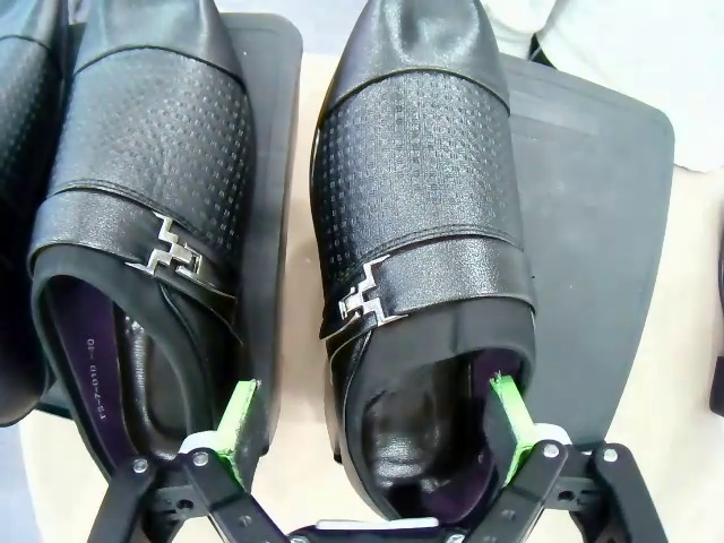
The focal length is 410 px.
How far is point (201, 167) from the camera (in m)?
0.150
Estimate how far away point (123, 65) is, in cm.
13.8
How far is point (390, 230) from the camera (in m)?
0.142
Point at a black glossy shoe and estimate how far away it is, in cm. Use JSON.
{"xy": [415, 209], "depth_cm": 14.0}
